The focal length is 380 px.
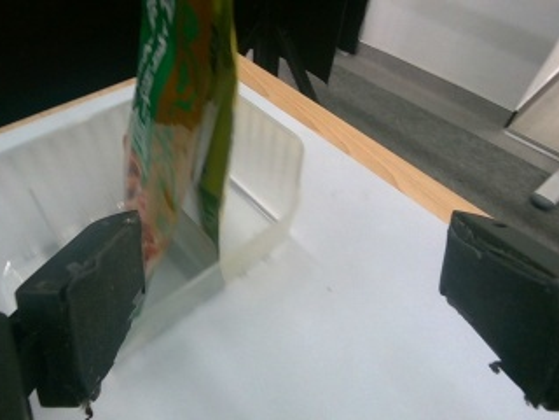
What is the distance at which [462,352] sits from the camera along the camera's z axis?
0.27 m

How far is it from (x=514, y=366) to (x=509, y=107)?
1.71 metres

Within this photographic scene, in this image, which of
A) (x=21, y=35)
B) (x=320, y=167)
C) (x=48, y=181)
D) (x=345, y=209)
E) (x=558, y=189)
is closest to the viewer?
(x=48, y=181)

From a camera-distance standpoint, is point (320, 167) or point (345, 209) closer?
point (345, 209)

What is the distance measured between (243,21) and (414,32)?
72.2 cm

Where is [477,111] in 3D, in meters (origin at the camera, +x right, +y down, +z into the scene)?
(0.800, -0.400, 1.574)

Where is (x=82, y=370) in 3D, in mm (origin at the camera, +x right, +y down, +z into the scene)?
(-35, 28, 65)

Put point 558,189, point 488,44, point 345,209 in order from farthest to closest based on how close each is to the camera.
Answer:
point 488,44 → point 558,189 → point 345,209

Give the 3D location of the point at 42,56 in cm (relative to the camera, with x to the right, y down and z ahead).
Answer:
(-70.1, -45.3, 107.9)

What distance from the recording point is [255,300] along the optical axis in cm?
28.9

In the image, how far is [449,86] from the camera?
1.61 m

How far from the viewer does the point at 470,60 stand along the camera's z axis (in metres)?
1.50

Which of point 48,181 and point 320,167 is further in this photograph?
point 320,167

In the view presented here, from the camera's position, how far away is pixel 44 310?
6.0 centimetres

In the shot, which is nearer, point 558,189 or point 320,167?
point 320,167

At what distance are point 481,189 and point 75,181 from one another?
1330 millimetres

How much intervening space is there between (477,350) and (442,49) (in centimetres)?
157.1

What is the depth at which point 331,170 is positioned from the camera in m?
0.39

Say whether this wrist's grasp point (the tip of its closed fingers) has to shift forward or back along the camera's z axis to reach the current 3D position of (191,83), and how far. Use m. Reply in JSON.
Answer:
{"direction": "forward", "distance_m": 0.056}

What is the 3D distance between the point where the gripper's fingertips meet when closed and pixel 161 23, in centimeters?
11.3

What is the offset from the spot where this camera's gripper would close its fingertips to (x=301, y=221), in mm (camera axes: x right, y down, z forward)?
(16, 4, 229)

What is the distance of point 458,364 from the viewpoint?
0.27 meters

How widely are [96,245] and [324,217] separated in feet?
0.93

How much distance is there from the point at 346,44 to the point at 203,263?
5.904 ft

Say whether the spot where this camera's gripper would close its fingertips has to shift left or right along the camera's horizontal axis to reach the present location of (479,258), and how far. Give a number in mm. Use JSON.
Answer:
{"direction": "right", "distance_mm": 38}

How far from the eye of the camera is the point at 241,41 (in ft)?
4.81

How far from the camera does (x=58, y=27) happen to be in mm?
1060
